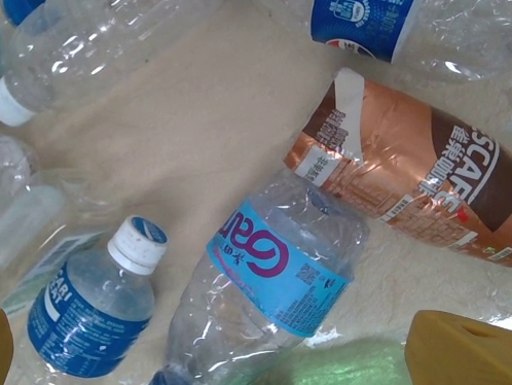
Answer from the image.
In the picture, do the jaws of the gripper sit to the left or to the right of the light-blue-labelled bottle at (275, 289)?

Left

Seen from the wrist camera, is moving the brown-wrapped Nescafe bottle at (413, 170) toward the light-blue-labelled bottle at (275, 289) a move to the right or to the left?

Left

